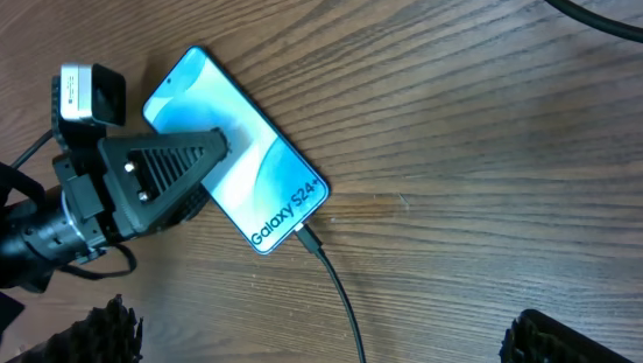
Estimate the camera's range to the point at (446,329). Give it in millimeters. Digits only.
263

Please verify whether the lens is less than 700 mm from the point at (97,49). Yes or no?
Yes.

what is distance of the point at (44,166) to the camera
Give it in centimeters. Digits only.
49.5

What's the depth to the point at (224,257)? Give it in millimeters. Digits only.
364

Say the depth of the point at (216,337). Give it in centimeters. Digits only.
41.3

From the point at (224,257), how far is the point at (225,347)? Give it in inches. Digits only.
4.6

